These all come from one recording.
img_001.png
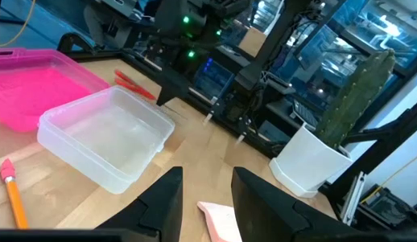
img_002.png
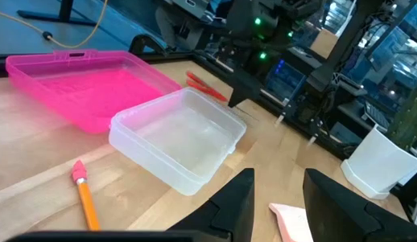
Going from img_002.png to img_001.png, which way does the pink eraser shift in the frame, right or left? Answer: Left.
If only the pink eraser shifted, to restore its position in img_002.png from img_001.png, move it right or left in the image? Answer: Right.
